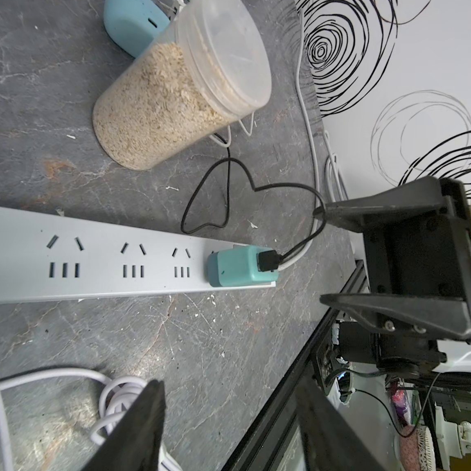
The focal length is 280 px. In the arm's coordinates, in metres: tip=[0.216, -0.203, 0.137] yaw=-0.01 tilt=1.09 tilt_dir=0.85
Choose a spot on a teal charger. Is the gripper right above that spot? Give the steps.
Teal charger: pixel (233, 268)
Going straight down, the gripper lands at: (68, 350)
Offset right in the image ≈ 0.096 m
Offset up in the image ≈ 0.053 m
Image right, in the arm's axes = (cos(yaw), sin(yaw)) = (cos(-0.01), sin(-0.01)) = (1.000, -0.010)
Image up, in the arm's axes = (-sin(yaw), cos(yaw)) = (0.010, 1.000)
Move = offset right × image right + offset up × image up = 0.096 × (1.000, -0.010) + 0.053 × (0.010, 1.000) = (0.097, 0.052) m
Goal = tip + move = (0.216, -0.203) + (0.097, 0.052) = (0.313, -0.151) m
Distance to move = √(0.097² + 0.052²) = 0.110 m
Lined up (within 0.02 m)? 0.110 ≥ 0.02, so no
